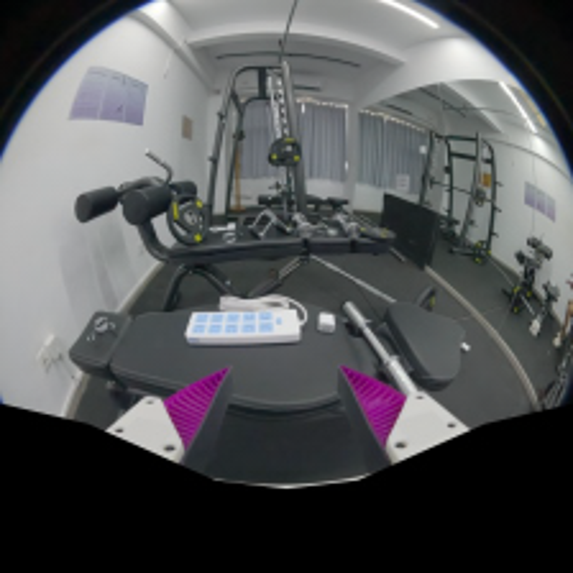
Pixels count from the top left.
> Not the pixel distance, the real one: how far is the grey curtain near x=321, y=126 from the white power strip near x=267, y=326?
4.664 m.
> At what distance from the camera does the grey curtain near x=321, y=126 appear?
3.704 m.
